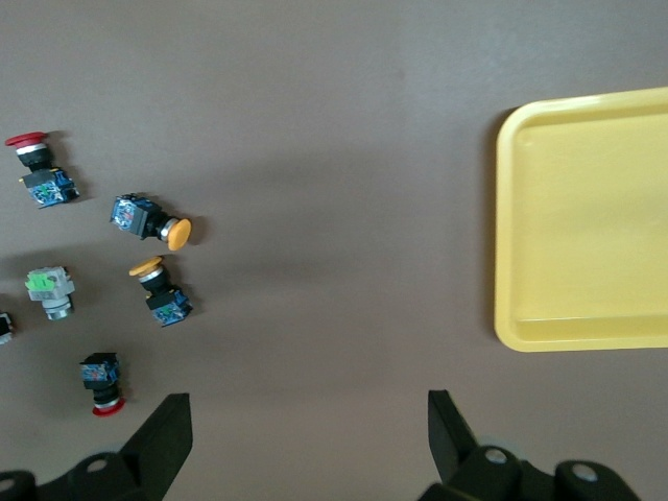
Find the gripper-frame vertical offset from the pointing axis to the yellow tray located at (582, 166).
up: 11.8 cm
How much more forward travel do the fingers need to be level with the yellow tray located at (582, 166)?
25.6 cm
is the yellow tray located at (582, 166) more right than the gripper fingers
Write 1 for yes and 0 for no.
1
